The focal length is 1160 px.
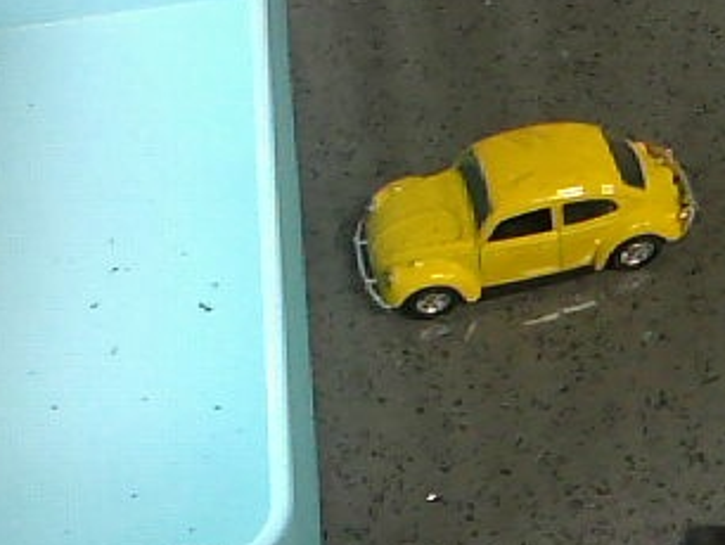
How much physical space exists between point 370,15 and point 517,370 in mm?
186

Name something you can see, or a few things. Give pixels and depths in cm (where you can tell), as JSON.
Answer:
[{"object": "box wall", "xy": [285, 228]}, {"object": "car", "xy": [527, 216], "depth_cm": 36.0}]

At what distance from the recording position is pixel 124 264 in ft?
1.355

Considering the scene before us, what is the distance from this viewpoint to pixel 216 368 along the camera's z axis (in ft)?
1.244

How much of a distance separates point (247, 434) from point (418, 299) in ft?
0.224

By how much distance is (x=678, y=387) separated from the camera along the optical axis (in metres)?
0.351

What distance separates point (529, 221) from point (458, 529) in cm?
9.8

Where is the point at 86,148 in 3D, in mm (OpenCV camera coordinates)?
(-102, -46, 452)

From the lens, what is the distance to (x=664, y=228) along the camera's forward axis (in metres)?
0.372

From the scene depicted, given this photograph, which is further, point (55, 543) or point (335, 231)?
point (335, 231)

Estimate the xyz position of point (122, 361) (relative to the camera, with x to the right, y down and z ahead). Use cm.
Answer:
(-7.7, 2.9, 38.7)

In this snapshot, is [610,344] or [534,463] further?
[610,344]

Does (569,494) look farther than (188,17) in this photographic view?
No

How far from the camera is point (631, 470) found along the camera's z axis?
1.101 feet

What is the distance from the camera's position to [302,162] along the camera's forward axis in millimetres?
436

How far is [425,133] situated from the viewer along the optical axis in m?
0.436

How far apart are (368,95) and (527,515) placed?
0.190 m

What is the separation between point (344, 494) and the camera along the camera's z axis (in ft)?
1.135
